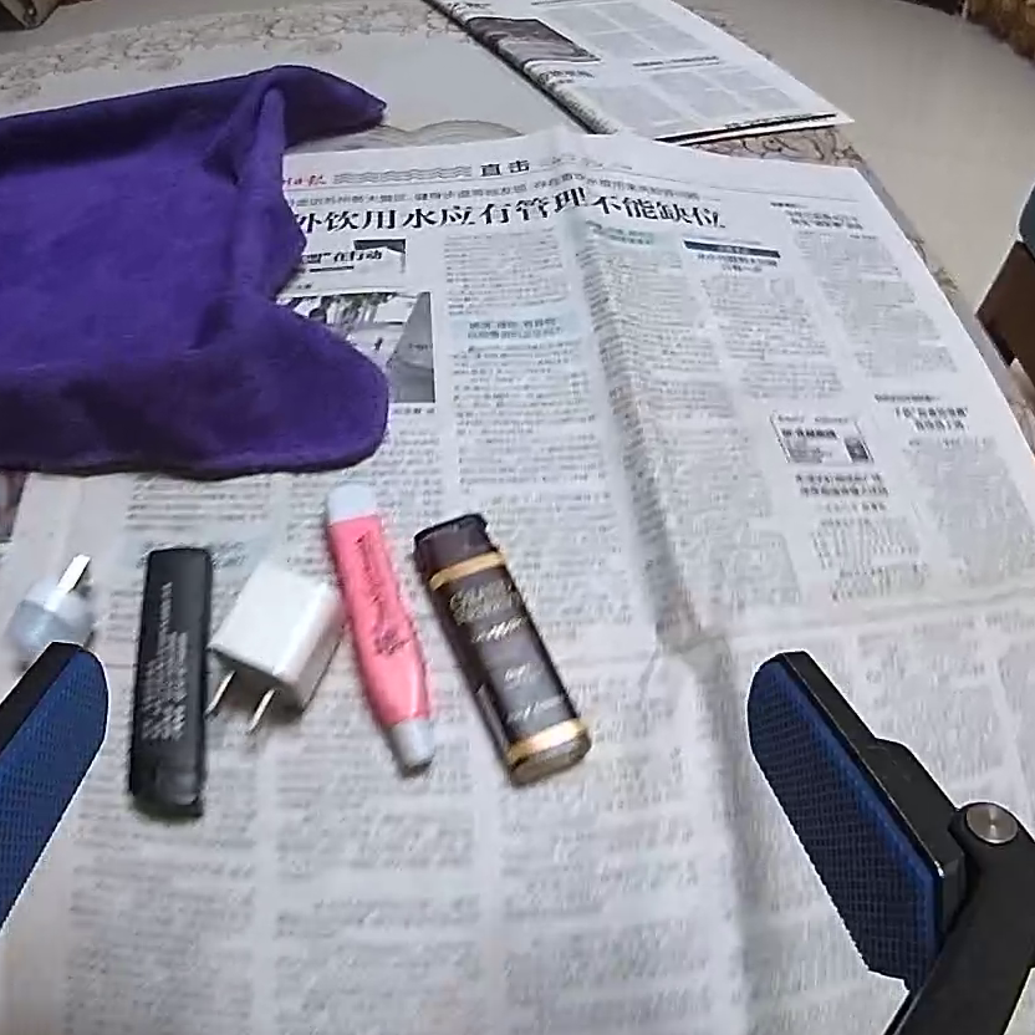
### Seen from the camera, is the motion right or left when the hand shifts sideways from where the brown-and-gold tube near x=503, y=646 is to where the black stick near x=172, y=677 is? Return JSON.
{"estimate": "left"}

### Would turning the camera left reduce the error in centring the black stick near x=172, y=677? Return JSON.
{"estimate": "yes"}

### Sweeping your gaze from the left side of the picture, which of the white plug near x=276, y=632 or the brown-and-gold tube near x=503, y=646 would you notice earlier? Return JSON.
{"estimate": "the white plug"}

